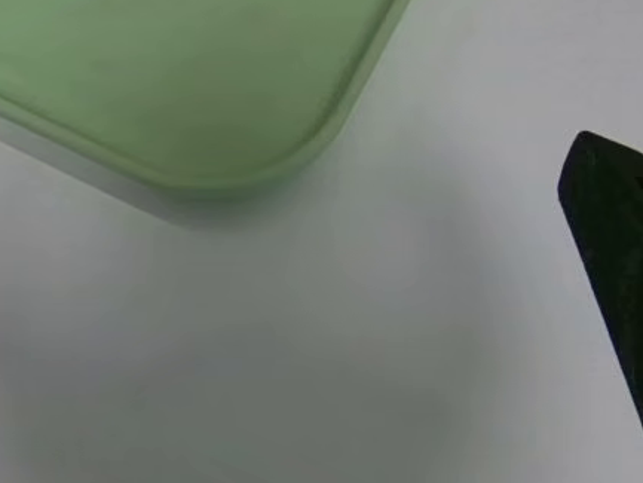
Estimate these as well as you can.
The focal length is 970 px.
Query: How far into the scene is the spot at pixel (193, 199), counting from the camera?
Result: 22.7 centimetres
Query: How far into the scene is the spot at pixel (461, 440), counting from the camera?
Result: 21.2 centimetres
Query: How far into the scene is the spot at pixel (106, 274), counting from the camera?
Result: 22.2 centimetres
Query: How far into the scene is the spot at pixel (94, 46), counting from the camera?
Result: 23.7 centimetres
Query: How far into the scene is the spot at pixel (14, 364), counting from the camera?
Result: 21.5 centimetres
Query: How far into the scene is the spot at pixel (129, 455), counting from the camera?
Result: 21.0 centimetres
